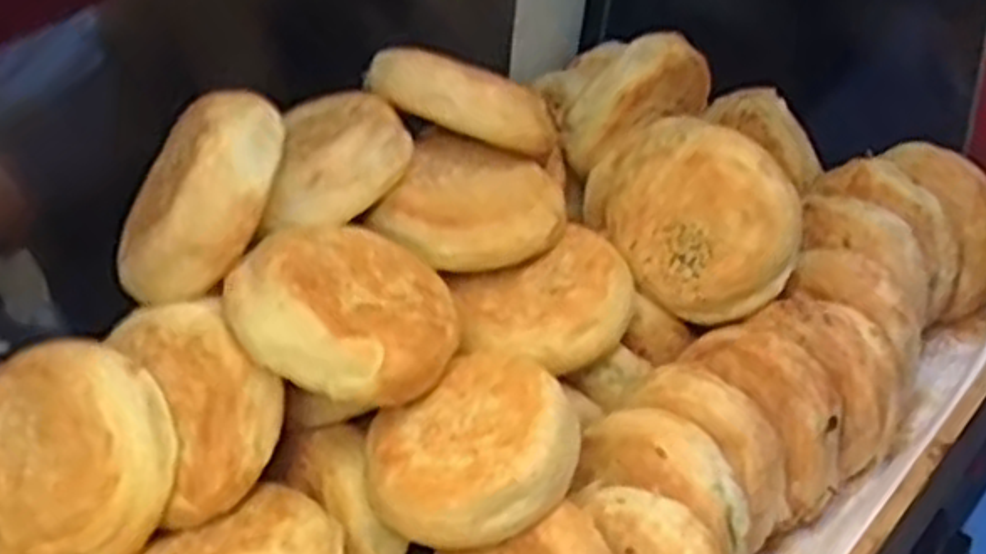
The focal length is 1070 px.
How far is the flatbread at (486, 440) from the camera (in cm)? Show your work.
Edges: (365, 453), (580, 453)
True size: about 9.7 cm
Apparent size = 580 - 365 = 215 px
Distance = focal length * true size / apparent size = 1070 * 9.7 / 215 = 48.3 cm
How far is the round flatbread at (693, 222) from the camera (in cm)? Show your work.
Edges: (633, 135), (766, 304)
True size: about 11.6 cm
Apparent size = sqrt((766 - 633)^2 + (304 - 135)^2) = 215 px
Distance = focal length * true size / apparent size = 1070 * 11.6 / 215 = 57.7 cm
